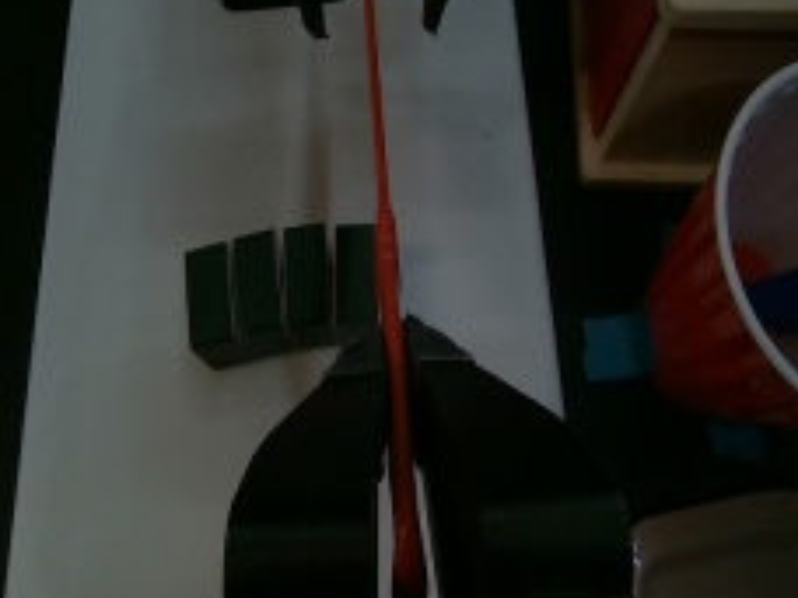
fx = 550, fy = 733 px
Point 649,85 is 0.062 meters above the table.
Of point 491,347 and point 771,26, point 771,26 is higher.
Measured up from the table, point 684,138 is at 0.029 meters.
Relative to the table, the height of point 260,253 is 0.040 meters.
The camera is 0.273 meters above the table.
